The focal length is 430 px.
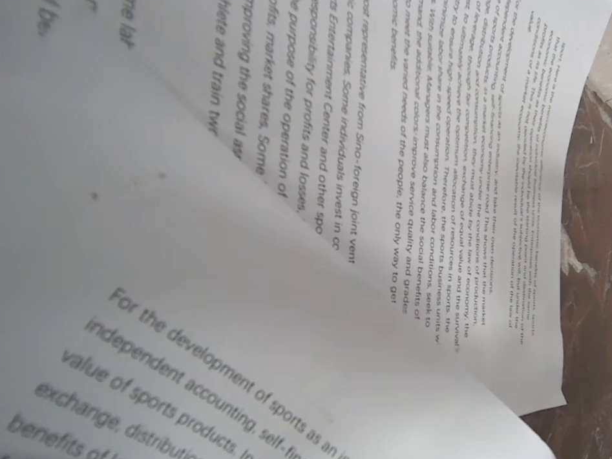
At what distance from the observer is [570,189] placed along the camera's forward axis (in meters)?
0.236

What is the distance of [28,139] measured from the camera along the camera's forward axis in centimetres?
9.0

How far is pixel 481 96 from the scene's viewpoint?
180 millimetres

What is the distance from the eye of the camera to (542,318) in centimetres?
20.8

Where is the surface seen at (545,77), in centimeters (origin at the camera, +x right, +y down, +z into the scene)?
(12.3, -7.3, 21.3)

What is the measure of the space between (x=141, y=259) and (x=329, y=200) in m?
0.053

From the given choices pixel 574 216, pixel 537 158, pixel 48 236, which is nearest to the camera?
pixel 48 236

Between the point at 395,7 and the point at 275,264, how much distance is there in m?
0.093

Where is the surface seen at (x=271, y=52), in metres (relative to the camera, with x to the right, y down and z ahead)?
(-0.007, -0.042, 0.122)

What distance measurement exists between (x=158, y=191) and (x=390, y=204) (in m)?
0.072

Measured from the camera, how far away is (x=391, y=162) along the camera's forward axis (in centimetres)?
14.5

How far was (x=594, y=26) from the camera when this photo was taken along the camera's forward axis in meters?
0.240

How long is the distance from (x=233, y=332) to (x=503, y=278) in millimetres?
132

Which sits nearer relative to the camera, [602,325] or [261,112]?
[261,112]

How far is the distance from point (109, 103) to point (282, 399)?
7.4 centimetres

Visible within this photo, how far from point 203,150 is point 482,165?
12.1cm

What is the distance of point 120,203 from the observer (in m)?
0.097

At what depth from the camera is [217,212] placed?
0.109 metres

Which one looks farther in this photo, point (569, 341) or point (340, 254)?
point (569, 341)

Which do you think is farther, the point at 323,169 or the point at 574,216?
the point at 574,216

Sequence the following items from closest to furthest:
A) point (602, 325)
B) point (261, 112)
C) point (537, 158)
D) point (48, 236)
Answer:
point (48, 236) → point (261, 112) → point (537, 158) → point (602, 325)

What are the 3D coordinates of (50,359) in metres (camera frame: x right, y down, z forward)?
(-0.045, 0.023, 0.088)

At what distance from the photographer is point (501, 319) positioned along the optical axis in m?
0.183
